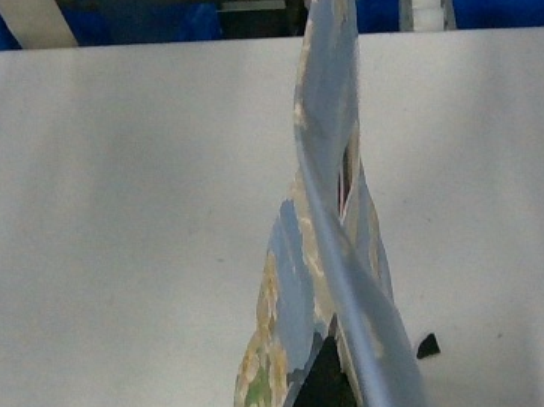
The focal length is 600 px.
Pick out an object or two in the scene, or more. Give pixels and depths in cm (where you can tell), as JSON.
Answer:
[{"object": "white counter", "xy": [33, 268], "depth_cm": 27.1}, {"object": "flower gift bag", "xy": [324, 282]}]

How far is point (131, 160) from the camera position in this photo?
29.8 cm

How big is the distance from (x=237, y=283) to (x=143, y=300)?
1.58 inches

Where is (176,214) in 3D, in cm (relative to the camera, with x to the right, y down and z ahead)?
(-4.3, 0.5, 27.4)

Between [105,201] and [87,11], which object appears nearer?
[105,201]

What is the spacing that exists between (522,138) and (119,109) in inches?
7.90

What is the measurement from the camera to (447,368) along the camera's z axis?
0.207 m

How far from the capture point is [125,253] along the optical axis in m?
0.267

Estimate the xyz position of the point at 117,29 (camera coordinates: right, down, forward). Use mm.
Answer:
(-105, -119, 416)

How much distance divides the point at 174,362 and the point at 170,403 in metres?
0.016

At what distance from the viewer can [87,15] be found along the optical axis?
368 millimetres

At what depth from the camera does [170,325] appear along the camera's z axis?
0.792 feet

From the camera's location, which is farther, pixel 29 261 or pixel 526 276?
pixel 29 261

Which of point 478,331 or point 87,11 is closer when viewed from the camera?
point 478,331

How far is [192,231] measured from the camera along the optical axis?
26.7 centimetres

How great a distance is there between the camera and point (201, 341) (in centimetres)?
23.4

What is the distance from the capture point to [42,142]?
0.317 meters
